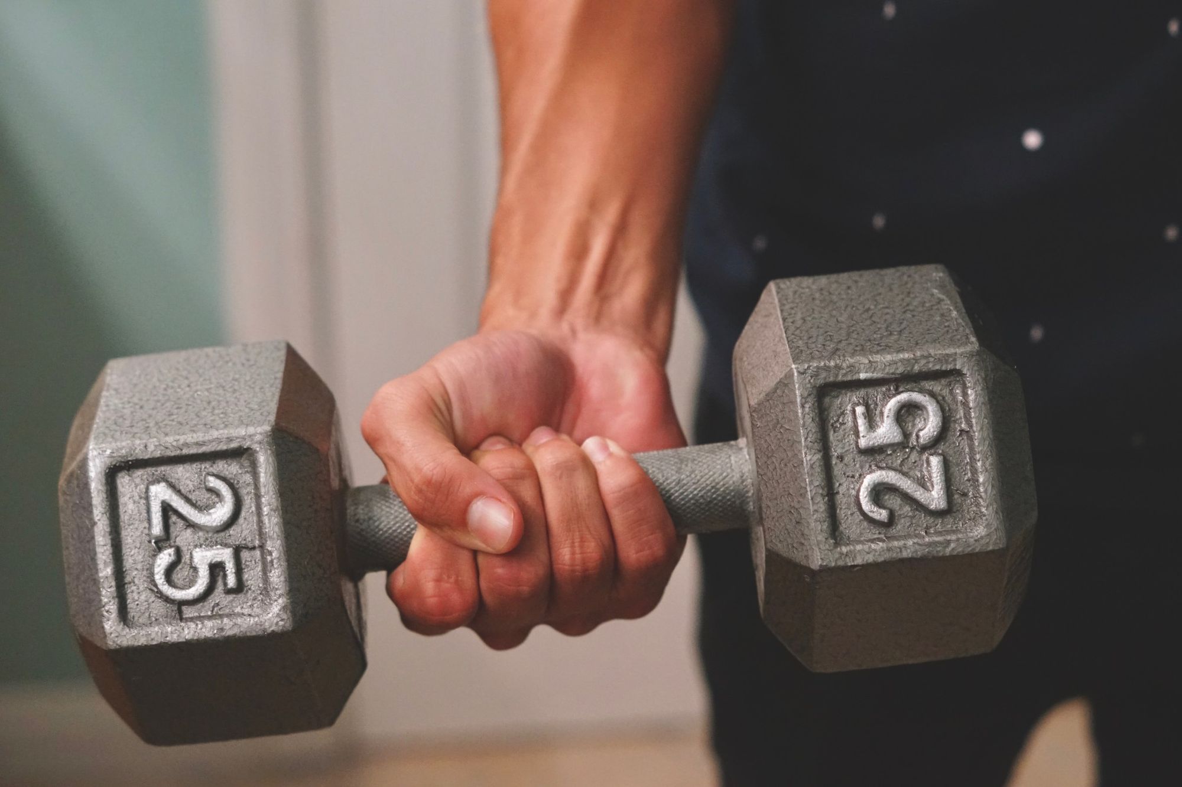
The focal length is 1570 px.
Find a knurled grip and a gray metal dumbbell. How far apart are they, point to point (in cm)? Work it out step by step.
Knurled grip: at (671, 472), depth ≈ 48.0 cm
Gray metal dumbbell: at (294, 542), depth ≈ 45.3 cm
Offset across the image ≈ 11.2 cm
Depth offset = 48.0 - 45.3 = 2.7 cm
Distance = √(offset across the image² + depth offset²) = √(11.2² + 2.7²) = 11.5 cm
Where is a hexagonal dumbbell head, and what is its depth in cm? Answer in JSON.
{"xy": [883, 468], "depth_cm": 44.5}
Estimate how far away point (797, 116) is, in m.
0.571
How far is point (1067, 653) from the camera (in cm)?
56.1
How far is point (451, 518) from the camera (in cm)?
46.3
